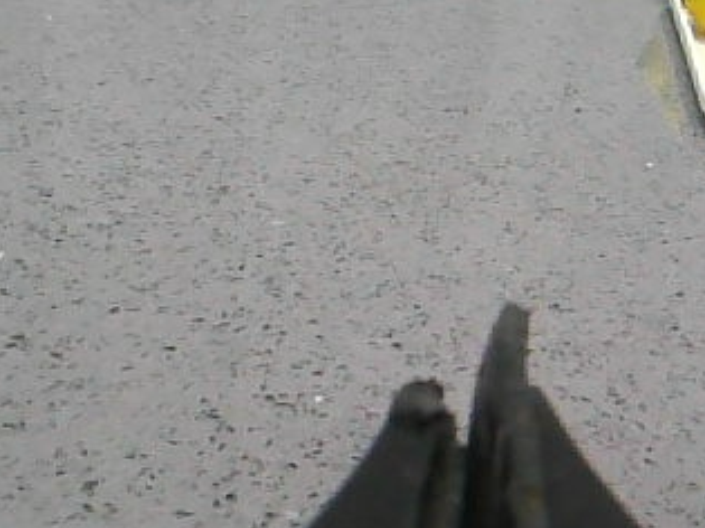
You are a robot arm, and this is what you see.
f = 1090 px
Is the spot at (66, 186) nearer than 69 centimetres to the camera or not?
yes
